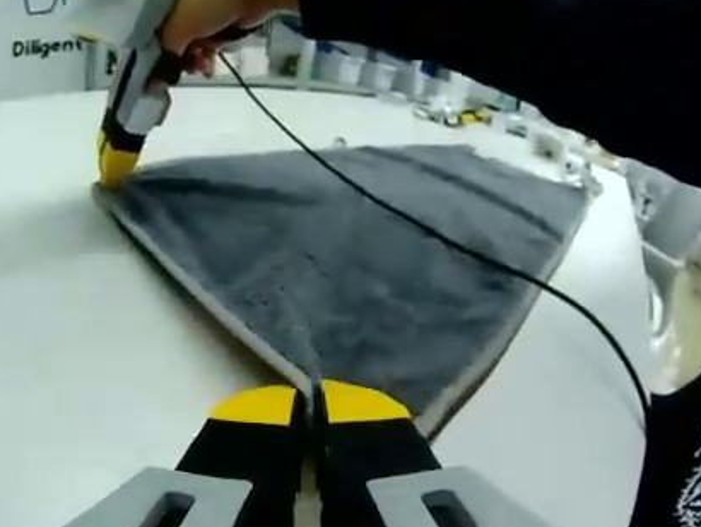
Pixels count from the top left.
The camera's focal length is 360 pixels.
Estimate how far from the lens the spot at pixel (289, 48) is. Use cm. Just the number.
283.8
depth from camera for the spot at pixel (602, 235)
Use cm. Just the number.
43.9
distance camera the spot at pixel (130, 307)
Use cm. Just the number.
15.4
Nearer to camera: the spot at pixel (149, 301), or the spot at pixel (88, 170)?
spot at pixel (149, 301)
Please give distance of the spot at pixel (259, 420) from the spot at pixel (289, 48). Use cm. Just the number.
341.8
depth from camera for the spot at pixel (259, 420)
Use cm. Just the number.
8.9
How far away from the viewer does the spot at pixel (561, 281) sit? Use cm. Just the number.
28.2
